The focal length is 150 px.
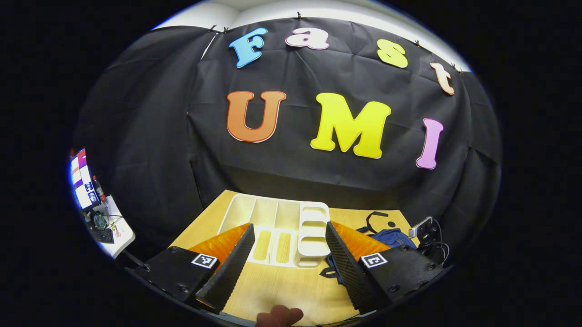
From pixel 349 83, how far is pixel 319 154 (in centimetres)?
39.5

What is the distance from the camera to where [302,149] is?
2.070 ft

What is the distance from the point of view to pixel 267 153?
66.8 centimetres

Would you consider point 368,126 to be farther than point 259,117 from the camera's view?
No

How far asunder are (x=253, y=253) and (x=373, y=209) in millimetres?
671

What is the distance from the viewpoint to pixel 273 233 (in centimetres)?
51.0

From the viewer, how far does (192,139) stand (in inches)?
26.70

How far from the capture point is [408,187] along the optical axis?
587 mm

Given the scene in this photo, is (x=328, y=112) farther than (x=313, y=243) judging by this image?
Yes

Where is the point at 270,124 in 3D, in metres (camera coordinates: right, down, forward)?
(-0.091, -0.209, 0.621)

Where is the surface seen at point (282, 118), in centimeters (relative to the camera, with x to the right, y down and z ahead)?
(-3.7, -23.3, 60.2)

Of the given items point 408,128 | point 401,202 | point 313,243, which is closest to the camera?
point 313,243

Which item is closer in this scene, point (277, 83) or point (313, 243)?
point (313, 243)

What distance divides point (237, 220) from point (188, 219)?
56.7 centimetres

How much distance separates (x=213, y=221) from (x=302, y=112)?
66.0cm

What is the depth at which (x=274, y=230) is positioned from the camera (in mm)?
522

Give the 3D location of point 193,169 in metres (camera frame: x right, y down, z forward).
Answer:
(-0.598, 0.025, 0.752)

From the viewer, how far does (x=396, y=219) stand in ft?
1.96

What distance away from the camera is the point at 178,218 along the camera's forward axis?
0.66m

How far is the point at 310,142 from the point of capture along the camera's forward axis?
0.61m

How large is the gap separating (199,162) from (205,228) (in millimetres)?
465

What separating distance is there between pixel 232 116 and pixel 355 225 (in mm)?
852

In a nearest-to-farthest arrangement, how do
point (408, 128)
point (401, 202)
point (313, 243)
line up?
point (313, 243)
point (408, 128)
point (401, 202)
